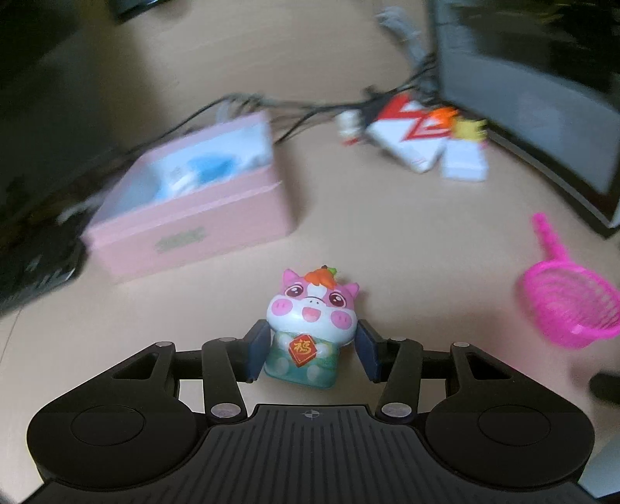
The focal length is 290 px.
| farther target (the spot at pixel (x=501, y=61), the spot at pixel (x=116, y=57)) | The spot at pixel (x=116, y=57). |
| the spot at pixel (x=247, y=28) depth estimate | 353 mm. |
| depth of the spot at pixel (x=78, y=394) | 52 mm. |
